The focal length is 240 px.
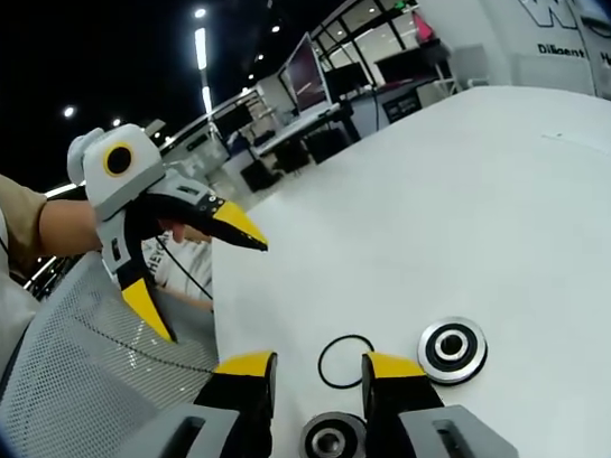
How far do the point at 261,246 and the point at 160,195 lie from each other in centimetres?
10.8

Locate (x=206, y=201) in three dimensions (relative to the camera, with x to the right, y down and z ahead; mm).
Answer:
(-79, -23, 178)

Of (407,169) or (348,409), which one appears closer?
(348,409)

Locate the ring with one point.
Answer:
(343, 337)

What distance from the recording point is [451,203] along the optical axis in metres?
0.226

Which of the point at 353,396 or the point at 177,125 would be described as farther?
the point at 177,125

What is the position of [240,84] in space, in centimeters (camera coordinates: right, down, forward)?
(-124.5, -269.7, 371.2)

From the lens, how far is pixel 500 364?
87mm

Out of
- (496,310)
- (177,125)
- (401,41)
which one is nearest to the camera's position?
(496,310)

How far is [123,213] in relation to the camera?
16.3 cm

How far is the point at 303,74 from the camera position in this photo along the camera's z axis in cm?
62.4

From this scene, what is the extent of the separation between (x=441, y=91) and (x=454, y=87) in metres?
0.158

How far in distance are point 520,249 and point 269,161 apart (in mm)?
3424

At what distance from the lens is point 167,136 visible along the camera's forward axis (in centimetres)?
370.6

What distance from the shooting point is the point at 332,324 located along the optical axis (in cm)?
18.3

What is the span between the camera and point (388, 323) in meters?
0.158

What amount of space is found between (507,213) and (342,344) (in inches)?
7.84

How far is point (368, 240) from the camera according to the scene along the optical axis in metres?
0.248
